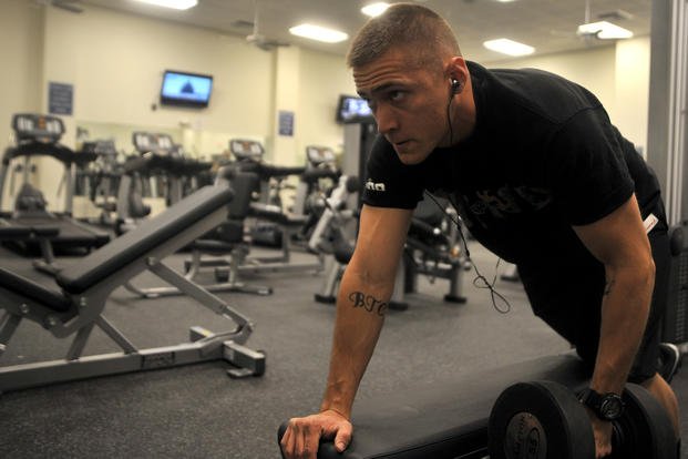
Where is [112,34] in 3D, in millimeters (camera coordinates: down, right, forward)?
(-2589, -3083, 8188)

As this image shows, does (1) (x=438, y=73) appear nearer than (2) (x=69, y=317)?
Yes

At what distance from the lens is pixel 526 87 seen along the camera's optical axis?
109 centimetres

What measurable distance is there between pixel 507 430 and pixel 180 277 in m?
1.69

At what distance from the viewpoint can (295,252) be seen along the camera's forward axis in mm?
6531

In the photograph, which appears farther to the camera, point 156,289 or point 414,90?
point 156,289

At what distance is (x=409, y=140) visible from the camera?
103 cm

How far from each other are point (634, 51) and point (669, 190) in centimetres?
652

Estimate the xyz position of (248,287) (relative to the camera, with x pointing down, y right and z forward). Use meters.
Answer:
(0.40, -0.65, 4.22)

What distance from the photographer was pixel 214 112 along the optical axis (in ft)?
30.2

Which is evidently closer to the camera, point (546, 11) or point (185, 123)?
point (546, 11)

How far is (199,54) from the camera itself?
8.94m

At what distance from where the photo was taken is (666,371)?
1774 millimetres

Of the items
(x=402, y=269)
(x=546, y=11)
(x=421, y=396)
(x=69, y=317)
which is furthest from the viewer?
(x=546, y=11)

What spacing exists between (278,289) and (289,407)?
91.3 inches

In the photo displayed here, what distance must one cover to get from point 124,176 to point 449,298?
10.5 feet

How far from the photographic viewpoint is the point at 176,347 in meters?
2.49

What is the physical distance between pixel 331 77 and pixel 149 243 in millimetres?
8399

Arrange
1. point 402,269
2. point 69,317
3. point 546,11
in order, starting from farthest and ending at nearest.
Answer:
point 546,11 > point 402,269 > point 69,317

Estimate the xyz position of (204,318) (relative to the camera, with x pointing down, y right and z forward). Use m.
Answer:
(0.49, -0.76, 3.36)

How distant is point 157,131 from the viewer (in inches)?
345

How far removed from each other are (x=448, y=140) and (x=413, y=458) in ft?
1.78

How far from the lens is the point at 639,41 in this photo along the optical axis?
830 centimetres
